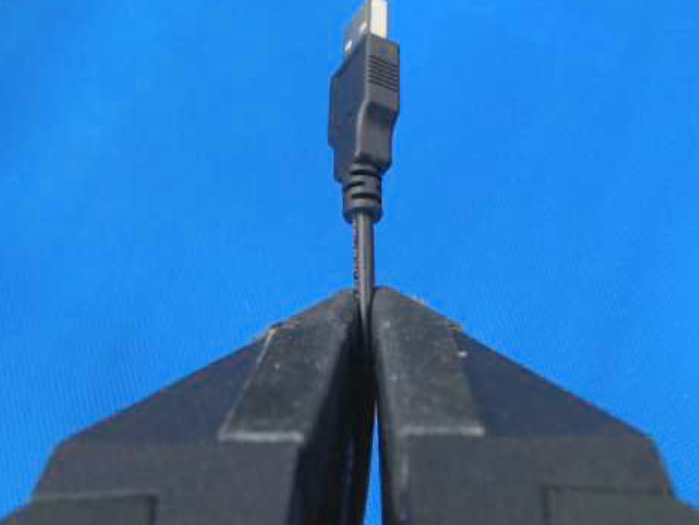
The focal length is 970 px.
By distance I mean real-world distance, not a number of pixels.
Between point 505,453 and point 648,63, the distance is 26.3 cm.
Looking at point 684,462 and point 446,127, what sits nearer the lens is point 684,462.
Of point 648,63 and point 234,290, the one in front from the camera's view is point 234,290.
